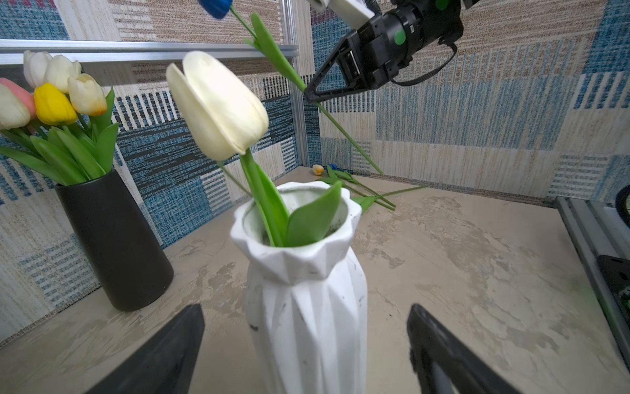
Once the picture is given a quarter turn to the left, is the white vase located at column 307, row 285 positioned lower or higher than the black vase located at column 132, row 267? higher
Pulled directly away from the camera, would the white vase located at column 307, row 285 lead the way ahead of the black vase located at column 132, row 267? no
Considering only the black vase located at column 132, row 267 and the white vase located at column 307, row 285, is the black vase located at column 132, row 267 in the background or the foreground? the background
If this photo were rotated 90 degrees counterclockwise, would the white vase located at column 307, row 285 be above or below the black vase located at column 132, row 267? above
